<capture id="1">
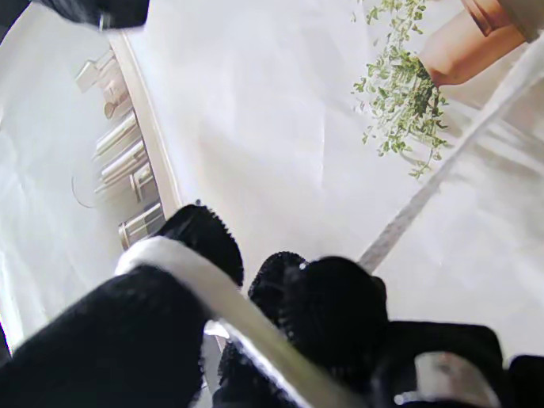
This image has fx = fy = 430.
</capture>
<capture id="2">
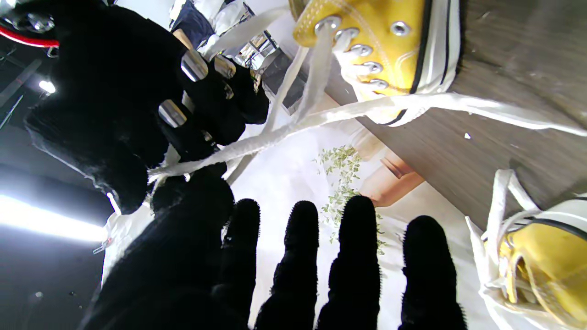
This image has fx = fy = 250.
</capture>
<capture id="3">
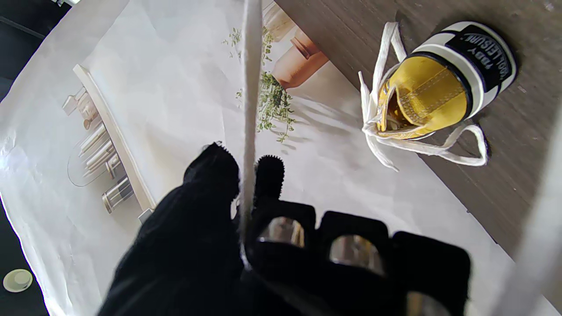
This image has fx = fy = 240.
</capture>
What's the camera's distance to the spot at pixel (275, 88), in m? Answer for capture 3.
approx. 0.518 metres
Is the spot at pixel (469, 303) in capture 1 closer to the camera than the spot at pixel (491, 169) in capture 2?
no
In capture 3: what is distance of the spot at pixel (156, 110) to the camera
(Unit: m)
approx. 0.604 metres
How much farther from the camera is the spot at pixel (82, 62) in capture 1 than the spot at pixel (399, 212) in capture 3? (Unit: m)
0.446 metres
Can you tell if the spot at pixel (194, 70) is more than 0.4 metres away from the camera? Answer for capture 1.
yes
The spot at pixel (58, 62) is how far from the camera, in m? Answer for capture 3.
approx. 0.699 metres
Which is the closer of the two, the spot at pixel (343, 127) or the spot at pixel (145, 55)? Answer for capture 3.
the spot at pixel (343, 127)
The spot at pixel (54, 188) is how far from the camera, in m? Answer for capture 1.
approx. 0.873 metres
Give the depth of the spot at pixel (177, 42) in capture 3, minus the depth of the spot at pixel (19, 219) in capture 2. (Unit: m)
-1.578 metres
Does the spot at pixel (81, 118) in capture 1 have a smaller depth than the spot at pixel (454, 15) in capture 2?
no
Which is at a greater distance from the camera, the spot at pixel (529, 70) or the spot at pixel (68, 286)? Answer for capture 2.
the spot at pixel (68, 286)
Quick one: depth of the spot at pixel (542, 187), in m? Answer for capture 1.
approx. 0.430 metres
